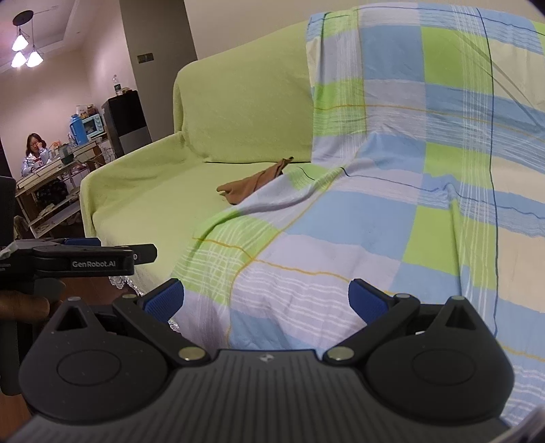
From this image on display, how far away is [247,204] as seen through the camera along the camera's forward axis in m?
0.41

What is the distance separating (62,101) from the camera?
94.35 inches

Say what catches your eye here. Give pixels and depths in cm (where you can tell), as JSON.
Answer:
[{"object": "cluttered table", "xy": [51, 170], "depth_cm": 158.5}, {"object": "black fridge", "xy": [128, 119], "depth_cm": 194.8}, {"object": "sheet", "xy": [392, 191], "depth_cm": 40.3}, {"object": "seated person", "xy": [34, 150]}]

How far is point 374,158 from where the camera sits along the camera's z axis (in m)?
0.53

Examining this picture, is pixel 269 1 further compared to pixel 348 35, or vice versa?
pixel 269 1

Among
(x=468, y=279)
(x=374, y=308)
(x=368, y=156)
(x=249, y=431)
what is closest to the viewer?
(x=249, y=431)

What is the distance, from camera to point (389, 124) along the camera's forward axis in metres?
0.55

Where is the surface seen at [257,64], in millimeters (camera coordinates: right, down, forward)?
(-24, -519, 737)

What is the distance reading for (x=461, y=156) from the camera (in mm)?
449

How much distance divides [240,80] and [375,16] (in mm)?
513

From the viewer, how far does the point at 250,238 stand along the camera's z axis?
0.35 metres

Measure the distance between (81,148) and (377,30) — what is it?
252.2cm

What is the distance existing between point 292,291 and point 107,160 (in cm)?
254.5

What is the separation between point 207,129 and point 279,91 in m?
0.40

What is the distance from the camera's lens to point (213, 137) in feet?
3.27

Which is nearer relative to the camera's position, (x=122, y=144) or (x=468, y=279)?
(x=468, y=279)

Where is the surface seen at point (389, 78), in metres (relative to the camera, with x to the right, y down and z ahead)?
(0.301, -0.341, 0.494)

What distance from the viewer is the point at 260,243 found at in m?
0.34
